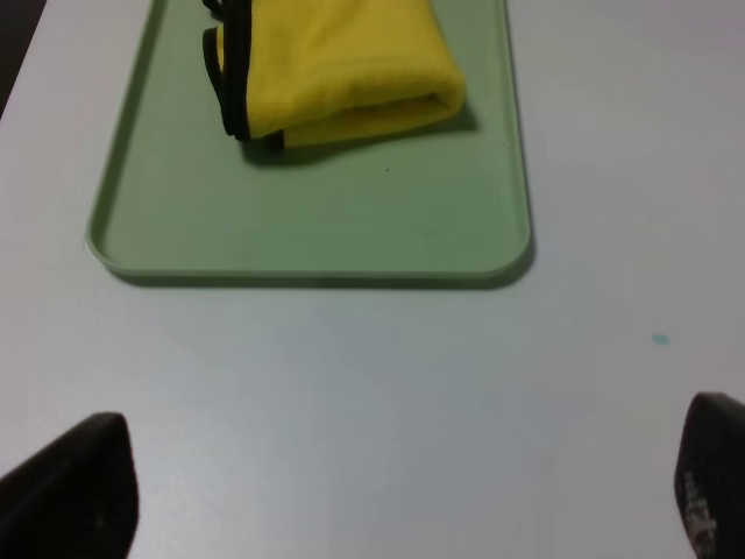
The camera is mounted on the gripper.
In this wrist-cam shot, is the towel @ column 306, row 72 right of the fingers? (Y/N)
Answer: N
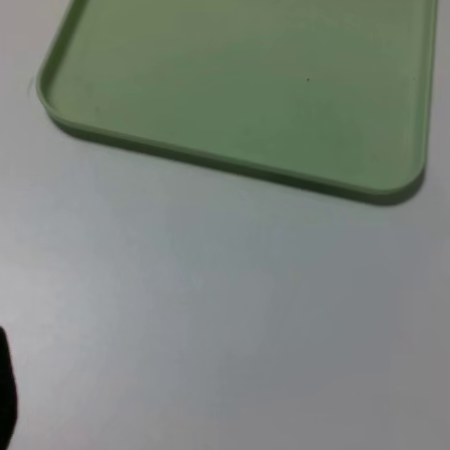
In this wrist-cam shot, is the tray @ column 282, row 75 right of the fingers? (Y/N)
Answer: Y
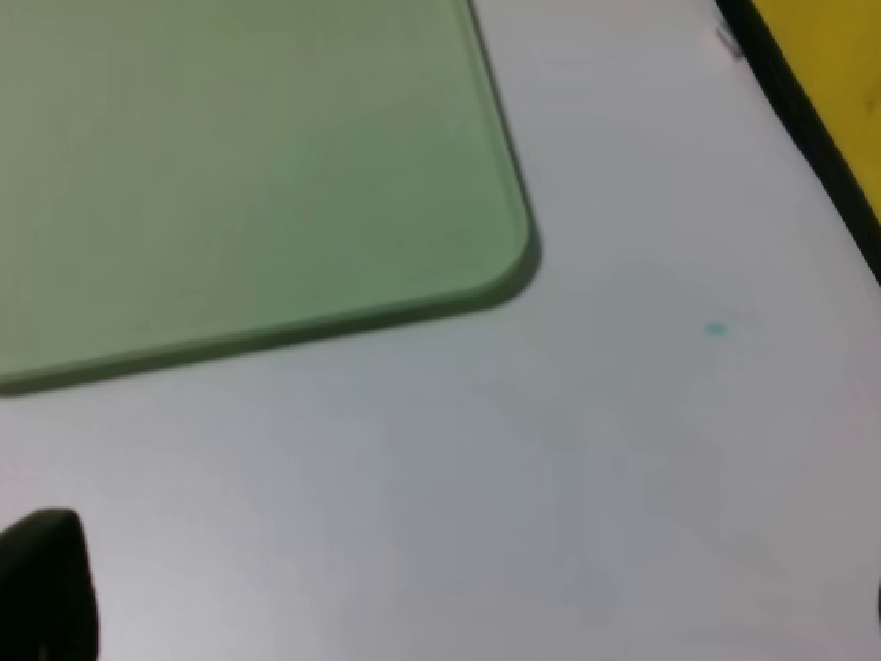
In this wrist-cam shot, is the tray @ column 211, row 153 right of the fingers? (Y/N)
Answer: N
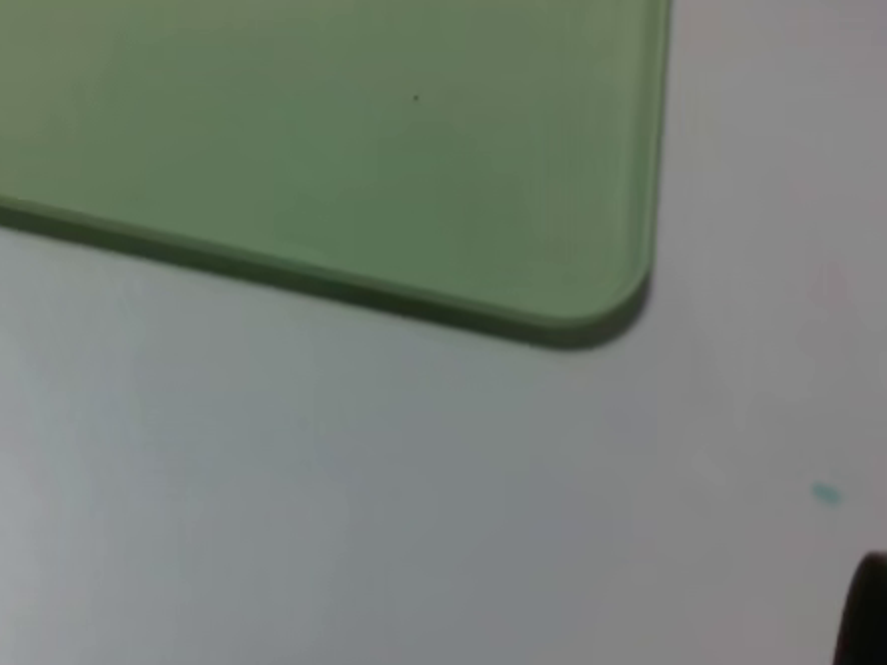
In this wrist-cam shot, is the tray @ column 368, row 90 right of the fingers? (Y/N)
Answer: Y
